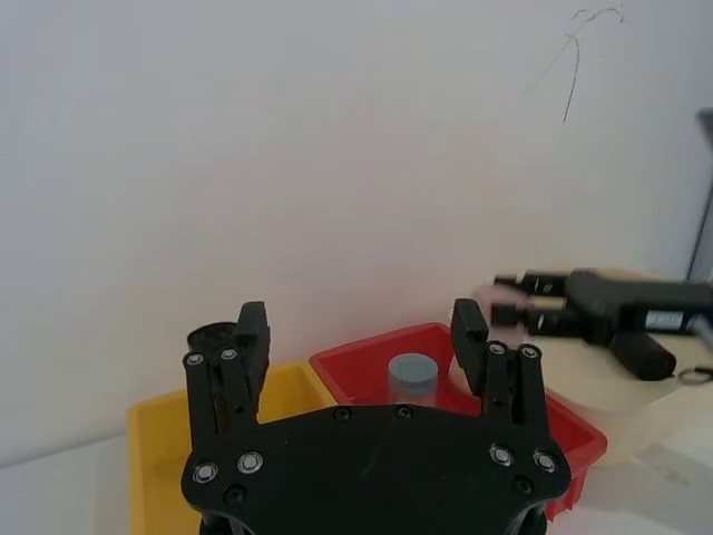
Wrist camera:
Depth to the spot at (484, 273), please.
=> 25.4 inches
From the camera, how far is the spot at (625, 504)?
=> 16.7 inches
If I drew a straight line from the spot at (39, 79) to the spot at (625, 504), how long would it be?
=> 25.5 inches
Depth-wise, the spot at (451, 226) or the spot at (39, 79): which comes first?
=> the spot at (39, 79)
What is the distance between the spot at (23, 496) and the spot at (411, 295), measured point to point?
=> 18.4 inches
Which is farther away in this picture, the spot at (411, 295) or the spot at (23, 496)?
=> the spot at (411, 295)
